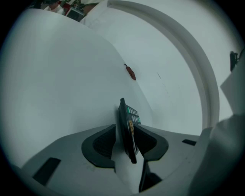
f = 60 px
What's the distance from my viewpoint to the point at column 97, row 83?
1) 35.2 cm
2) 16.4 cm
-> 2) 16.4 cm
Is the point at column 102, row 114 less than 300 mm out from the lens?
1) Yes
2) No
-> 1) Yes
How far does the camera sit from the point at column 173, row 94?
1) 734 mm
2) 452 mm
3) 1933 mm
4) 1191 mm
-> 2) 452 mm
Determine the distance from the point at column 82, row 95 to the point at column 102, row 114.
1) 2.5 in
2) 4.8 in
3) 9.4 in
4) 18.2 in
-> 1) 2.5 in
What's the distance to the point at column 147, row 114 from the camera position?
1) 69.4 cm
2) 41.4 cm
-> 2) 41.4 cm
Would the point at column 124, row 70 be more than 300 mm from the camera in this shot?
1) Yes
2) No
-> 1) Yes
